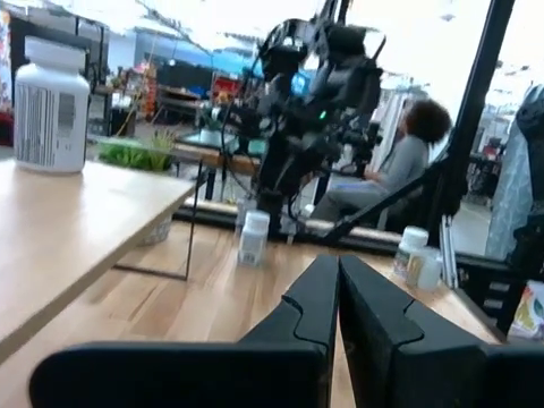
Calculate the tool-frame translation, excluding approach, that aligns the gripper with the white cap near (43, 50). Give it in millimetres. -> 276 mm to the left; 79 mm up
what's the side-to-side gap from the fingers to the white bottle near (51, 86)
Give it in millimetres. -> 269 mm to the left
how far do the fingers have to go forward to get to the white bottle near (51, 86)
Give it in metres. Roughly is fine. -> About 0.28 m
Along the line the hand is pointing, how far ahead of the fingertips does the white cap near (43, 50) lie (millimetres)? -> About 294 mm
